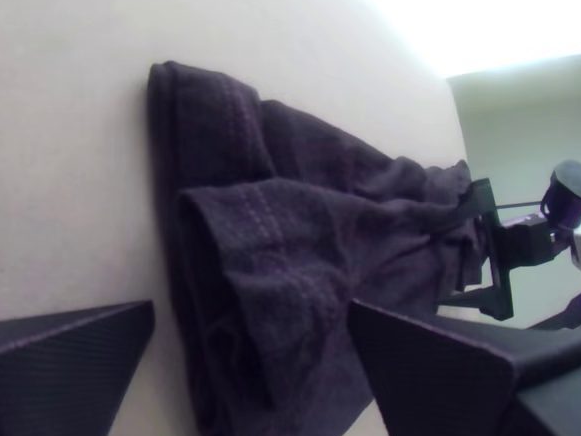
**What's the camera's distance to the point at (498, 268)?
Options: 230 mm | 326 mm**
326 mm

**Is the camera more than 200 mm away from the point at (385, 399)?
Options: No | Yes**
No

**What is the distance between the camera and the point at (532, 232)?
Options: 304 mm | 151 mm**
304 mm

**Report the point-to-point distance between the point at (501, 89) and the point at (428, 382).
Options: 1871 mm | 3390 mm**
1871 mm

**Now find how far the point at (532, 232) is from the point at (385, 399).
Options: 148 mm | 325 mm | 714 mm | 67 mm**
325 mm

